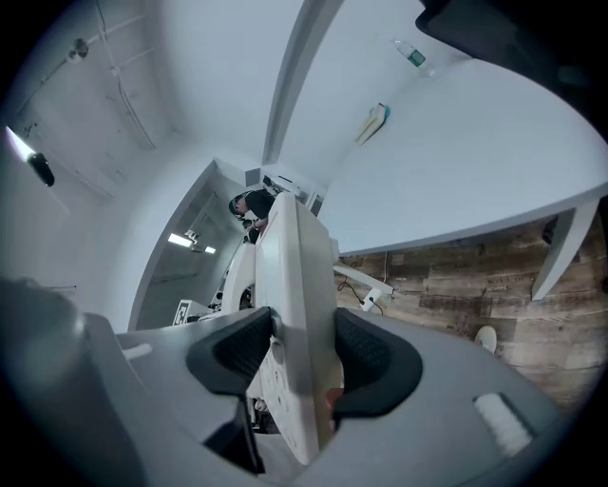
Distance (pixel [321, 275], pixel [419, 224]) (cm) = 23
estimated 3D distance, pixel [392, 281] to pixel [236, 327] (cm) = 118
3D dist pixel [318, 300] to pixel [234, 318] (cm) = 5
